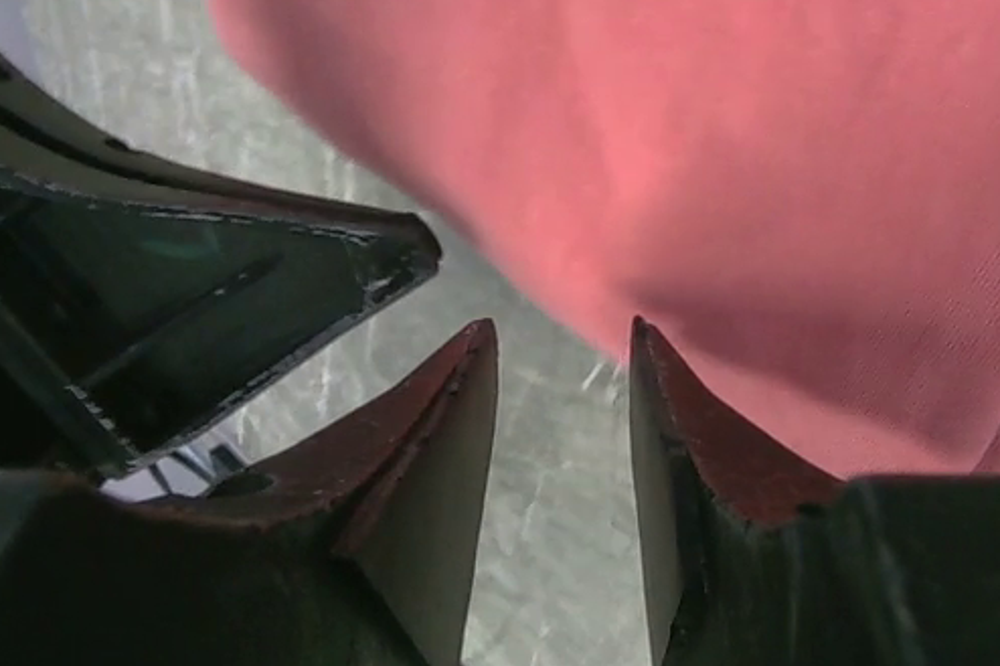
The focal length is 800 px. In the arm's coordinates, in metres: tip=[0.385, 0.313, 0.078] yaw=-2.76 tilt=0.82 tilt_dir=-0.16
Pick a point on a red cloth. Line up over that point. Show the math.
Red cloth: pixel (812, 63)
Going straight down, the gripper lands at: (717, 244)
Error right in the picture ~ 0.017 m
Error up in the picture ~ 0.045 m
Picture right, in the arm's axes = (cos(yaw), sin(yaw)) = (cos(-2.76), sin(-2.76)) = (-0.928, -0.372)
Picture up, in the arm's axes = (-sin(yaw), cos(yaw)) = (0.372, -0.928)
Move = error right * picture right + error up * picture up = 0.017 * (-0.928, -0.372) + 0.045 * (0.372, -0.928) = (0.001, -0.048) m
New position = tip + move = (0.385, 0.313) + (0.001, -0.048) = (0.386, 0.265) m
Distance to move = sqrt(0.001**2 + (-0.048)**2) = 0.048 m
Lined up already (within 0.02 m)? 0.048 >= 0.02, so no
